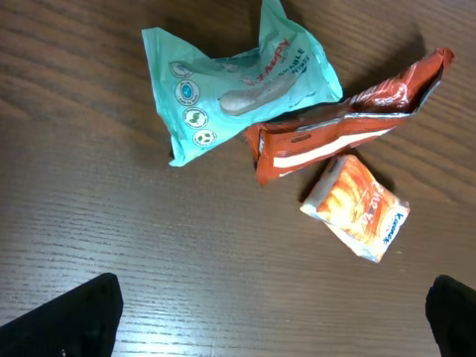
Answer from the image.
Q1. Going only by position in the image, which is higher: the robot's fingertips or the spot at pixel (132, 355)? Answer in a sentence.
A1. The robot's fingertips are higher in the image.

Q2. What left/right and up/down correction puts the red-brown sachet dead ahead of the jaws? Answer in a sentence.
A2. Depth aside, aligning with the red-brown sachet needs a move of 4.6 centimetres right and 0.6 centimetres up.

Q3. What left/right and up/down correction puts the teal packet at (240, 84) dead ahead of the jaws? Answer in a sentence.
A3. Depth aside, aligning with the teal packet at (240, 84) needs a move of 1.8 centimetres left and 3.9 centimetres up.

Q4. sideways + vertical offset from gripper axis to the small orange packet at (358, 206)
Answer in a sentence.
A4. The alignment correction needed for the small orange packet at (358, 206) in the end effector's frame is 6.1 centimetres right and 4.5 centimetres down.

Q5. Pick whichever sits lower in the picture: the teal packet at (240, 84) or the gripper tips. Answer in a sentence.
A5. The gripper tips are lower in the picture.

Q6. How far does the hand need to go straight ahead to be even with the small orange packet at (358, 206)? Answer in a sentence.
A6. The small orange packet at (358, 206) lies ahead of the gripper tips, along the gripper axis, by 12.4 centimetres.

